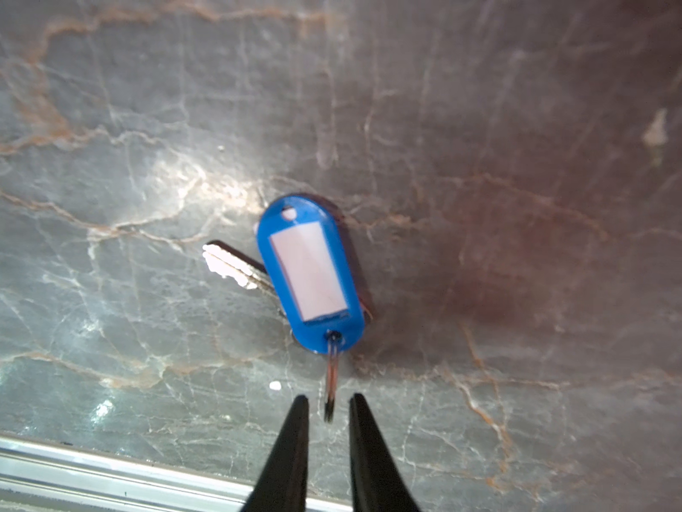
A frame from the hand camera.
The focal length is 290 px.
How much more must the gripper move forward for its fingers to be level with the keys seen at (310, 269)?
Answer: 0.3 in
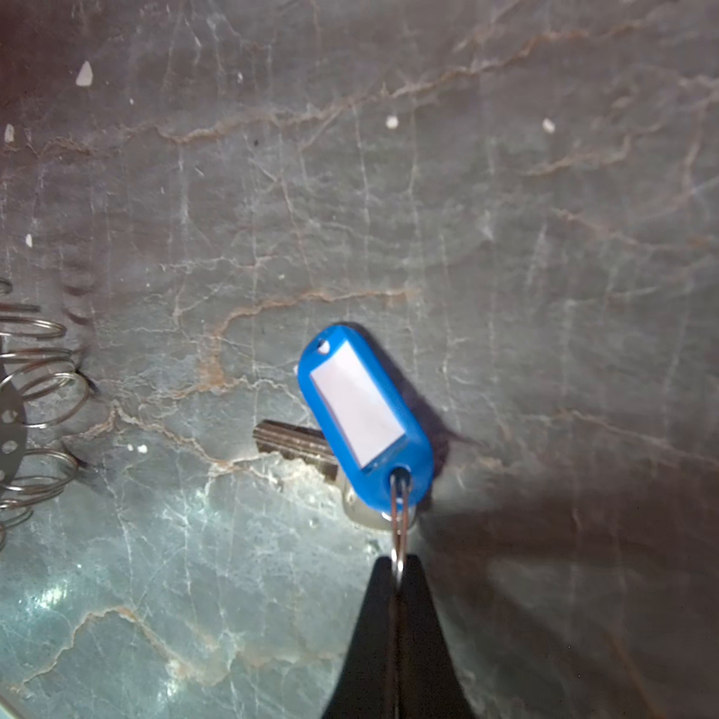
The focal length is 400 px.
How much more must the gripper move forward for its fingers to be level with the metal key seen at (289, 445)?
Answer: 1.2 in
